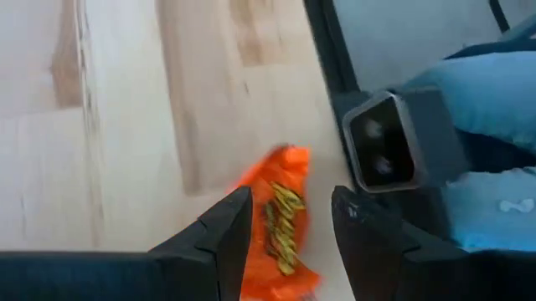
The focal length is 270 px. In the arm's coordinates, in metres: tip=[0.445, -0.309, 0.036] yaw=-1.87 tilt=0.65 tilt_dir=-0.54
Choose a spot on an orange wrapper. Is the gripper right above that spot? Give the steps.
Orange wrapper: at (280, 226)
Where the gripper would land: (282, 204)
Gap right in the image: about -0.001 m
Gap up in the image: about -0.010 m
Image right, in the arm's axes = (cos(yaw), sin(yaw)) = (cos(-1.87), sin(-1.87)) = (-0.295, -0.956)
Image up, in the arm's axes = (-sin(yaw), cos(yaw)) = (0.956, -0.295)
Move = gap right * image right + gap up * image up = -0.001 * (-0.295, -0.956) + (-0.010) * (0.956, -0.295) = (-0.009, 0.004) m
Goal = tip + move = (0.445, -0.309) + (-0.009, 0.004) = (0.436, -0.305) m
Length of the move = sqrt((-0.009)^2 + 0.004^2) = 0.010 m
Lined up (within 0.02 m)? 0.010 < 0.02, so yes
